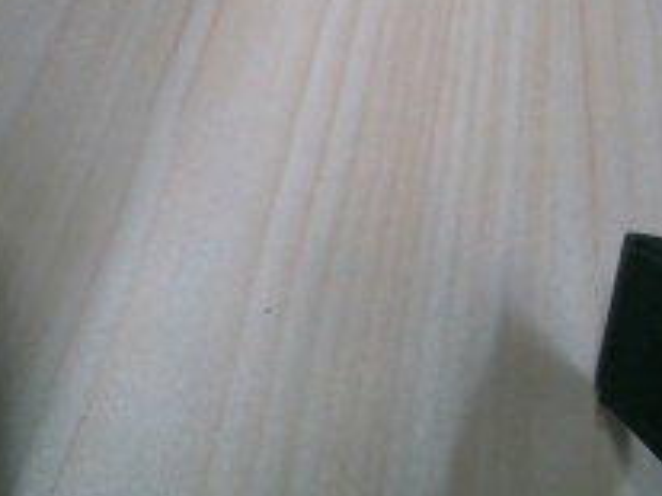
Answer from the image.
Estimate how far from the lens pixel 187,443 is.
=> Roughly 93 mm.
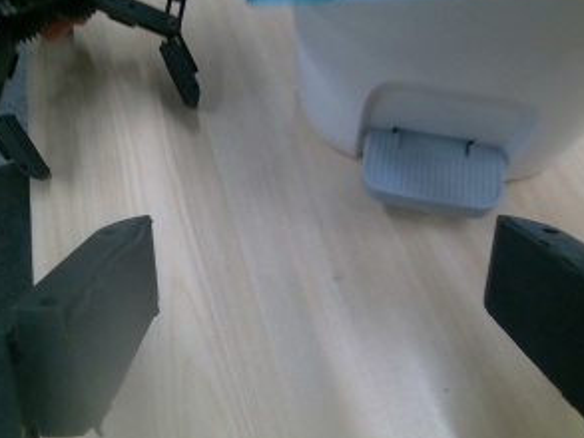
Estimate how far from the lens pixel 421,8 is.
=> Roughly 147 mm.
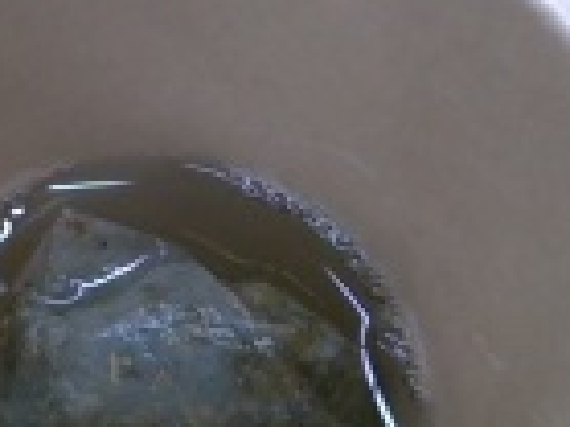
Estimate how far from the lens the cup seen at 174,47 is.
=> Roughly 110 mm.
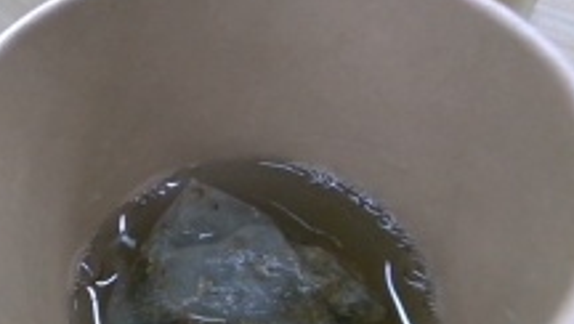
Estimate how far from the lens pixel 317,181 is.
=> Roughly 94 mm.
